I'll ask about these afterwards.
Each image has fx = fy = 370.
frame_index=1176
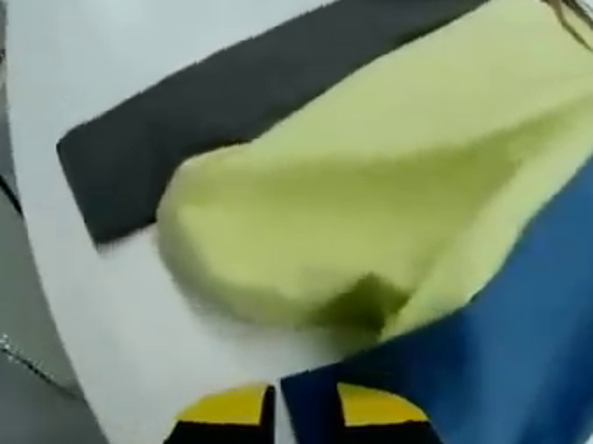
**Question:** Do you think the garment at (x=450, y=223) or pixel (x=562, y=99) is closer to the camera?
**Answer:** The garment at (x=450, y=223).

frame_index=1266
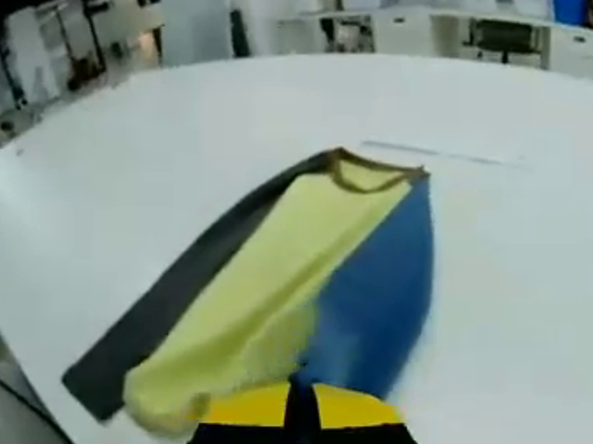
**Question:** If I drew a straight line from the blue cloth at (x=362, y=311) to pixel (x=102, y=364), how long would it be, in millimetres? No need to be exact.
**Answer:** 260 mm.

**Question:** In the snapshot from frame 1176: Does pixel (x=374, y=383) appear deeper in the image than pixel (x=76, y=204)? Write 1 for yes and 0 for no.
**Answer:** 0

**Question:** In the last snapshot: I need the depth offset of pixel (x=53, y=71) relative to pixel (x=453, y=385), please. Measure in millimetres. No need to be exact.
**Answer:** 4656 mm.

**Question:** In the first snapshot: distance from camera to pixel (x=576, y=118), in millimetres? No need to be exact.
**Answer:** 146 mm.

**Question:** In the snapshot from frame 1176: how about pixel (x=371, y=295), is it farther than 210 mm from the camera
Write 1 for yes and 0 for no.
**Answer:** 0

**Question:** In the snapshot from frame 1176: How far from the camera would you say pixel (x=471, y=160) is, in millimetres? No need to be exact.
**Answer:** 131 mm.

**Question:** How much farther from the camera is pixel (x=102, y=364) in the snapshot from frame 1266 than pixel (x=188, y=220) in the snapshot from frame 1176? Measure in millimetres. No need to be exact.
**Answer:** 202 mm.

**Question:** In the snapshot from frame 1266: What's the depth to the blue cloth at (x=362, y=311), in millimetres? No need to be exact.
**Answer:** 293 mm.

